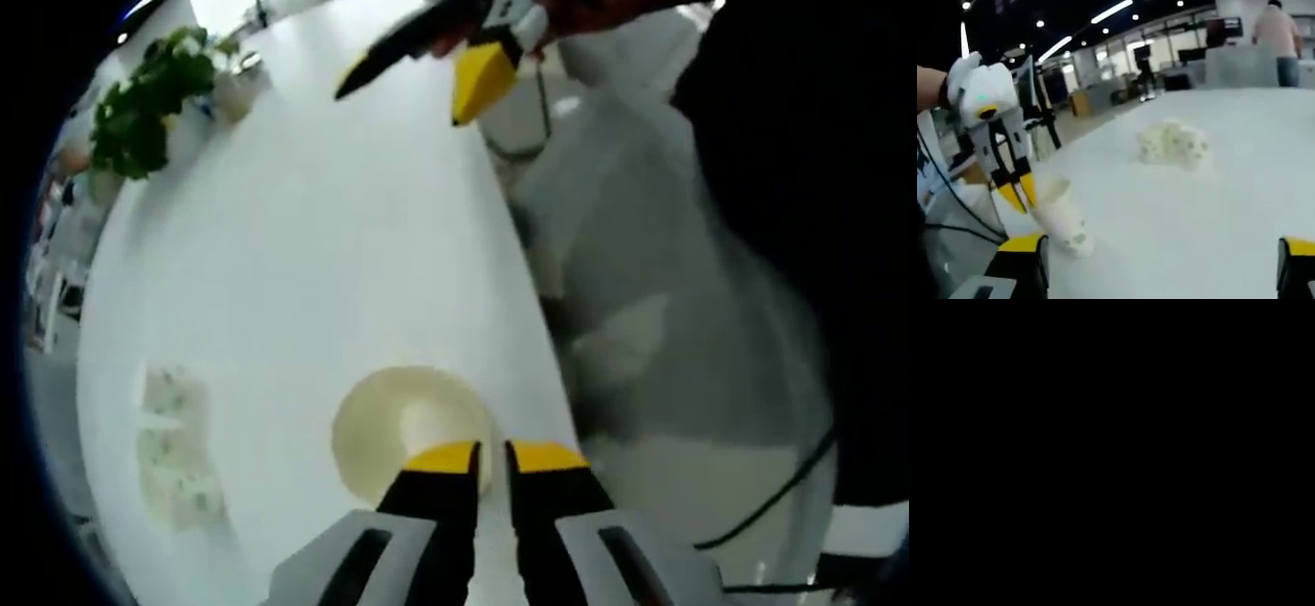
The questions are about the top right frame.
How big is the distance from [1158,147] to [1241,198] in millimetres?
228

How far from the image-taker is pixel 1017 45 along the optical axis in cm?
469.8

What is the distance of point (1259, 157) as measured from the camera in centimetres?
35.0

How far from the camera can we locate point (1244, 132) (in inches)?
18.51

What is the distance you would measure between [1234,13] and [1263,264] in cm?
538.4

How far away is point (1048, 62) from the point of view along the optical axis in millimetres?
5776

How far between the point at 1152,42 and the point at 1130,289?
6094 millimetres

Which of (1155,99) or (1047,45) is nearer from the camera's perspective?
(1155,99)

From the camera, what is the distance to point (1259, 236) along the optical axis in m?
0.20

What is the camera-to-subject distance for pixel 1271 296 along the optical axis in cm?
12.1

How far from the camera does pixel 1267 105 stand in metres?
0.61

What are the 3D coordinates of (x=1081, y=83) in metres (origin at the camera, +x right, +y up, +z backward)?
(-1.136, 2.005, -6.011)

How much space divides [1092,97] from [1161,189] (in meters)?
5.53

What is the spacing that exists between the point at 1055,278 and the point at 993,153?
0.19m

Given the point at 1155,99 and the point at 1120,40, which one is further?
the point at 1120,40

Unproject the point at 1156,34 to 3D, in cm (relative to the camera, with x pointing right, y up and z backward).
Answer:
(102.4, 333.0, -513.8)

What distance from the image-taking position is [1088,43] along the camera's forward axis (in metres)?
5.71

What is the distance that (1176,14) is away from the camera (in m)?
4.63

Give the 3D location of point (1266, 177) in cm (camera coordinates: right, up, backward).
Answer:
(26.2, -5.1, -28.8)

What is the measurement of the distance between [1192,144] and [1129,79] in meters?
5.67

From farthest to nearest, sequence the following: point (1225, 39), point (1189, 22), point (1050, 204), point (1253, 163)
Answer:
point (1189, 22)
point (1225, 39)
point (1253, 163)
point (1050, 204)

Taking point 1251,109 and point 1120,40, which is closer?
point 1251,109

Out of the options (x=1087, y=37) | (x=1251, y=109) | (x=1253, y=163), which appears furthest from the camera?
(x=1087, y=37)
